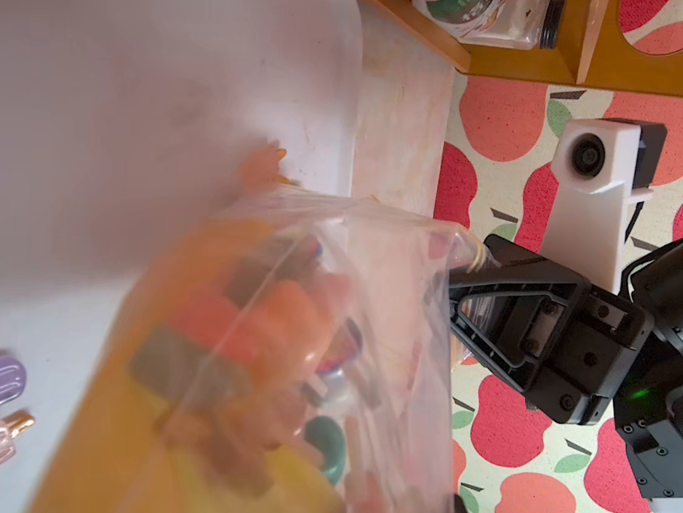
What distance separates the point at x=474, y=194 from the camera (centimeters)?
66.5 centimeters.
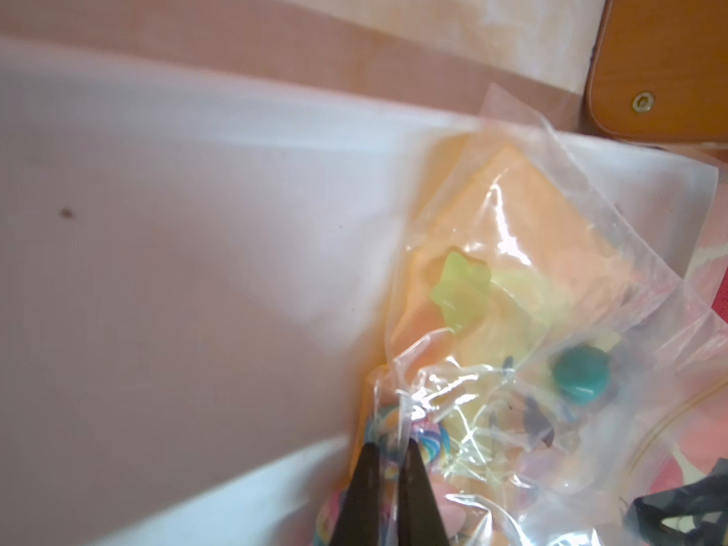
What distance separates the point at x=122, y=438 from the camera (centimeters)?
6.7 centimeters.
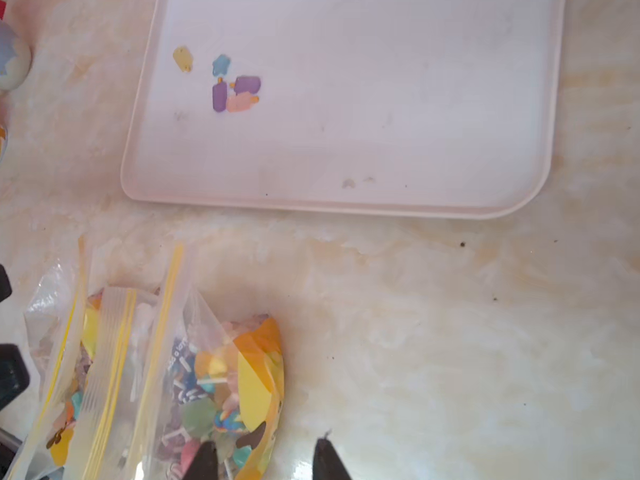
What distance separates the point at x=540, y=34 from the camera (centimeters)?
27.6 centimeters.
